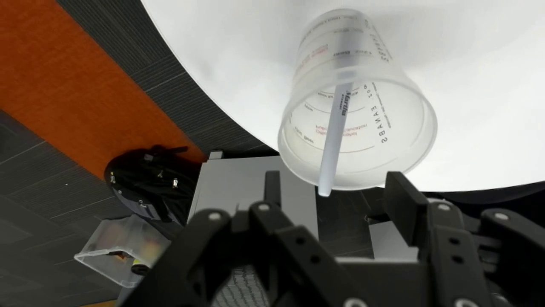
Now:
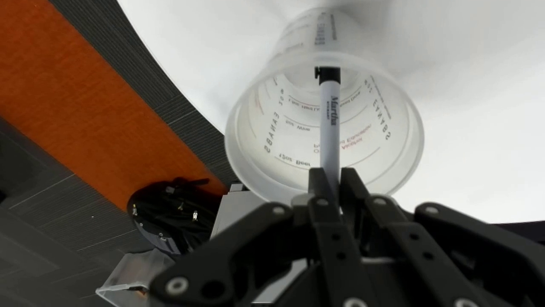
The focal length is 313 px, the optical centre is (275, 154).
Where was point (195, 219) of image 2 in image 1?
[175, 186]
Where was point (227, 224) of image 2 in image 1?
[208, 193]
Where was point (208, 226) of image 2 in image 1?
[188, 193]
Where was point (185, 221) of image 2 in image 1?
[165, 188]
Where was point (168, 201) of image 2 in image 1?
[147, 168]
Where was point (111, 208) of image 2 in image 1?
[86, 175]
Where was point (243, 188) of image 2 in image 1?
[223, 156]
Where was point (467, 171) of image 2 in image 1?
[436, 148]
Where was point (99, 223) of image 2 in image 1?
[74, 190]
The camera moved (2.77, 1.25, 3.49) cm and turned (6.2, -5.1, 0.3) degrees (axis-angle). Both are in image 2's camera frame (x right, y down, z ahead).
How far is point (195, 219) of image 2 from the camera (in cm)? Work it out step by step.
Match in image 1: (175, 186)
Lens distortion: small
Without the rotation = (175, 186) rotated by (-6.2, 5.1, -0.3) degrees = (204, 220)
Shift in x = 204 - 195 = 9 px, too small to triangulate
Depth by eye ≈ 126.8 cm
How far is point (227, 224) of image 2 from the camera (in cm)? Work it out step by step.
Match in image 1: (208, 193)
Lens distortion: small
Without the rotation = (208, 193) rotated by (-6.2, 5.1, -0.3) degrees = (236, 227)
Shift in x = 236 - 227 = 9 px, too small to triangulate
Depth by eye ≈ 116.5 cm
